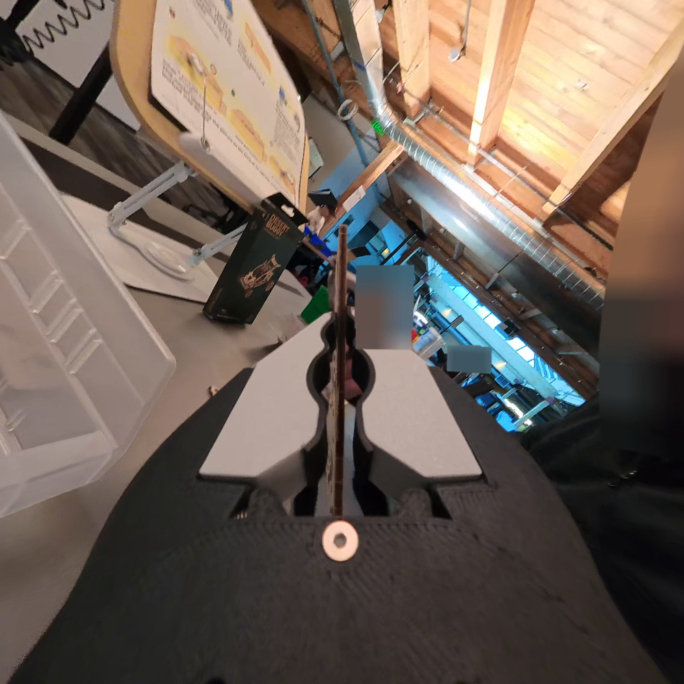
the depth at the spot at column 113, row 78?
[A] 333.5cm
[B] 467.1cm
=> A
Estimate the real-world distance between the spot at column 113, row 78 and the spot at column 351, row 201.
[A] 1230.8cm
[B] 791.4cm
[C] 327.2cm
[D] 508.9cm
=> C
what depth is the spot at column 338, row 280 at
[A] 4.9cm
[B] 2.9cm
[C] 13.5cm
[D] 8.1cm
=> C
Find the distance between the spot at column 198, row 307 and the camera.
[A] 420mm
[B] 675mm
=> A
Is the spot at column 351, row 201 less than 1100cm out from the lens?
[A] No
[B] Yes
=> B
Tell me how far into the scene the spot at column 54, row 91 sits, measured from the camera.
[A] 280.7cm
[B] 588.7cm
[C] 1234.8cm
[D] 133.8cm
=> A
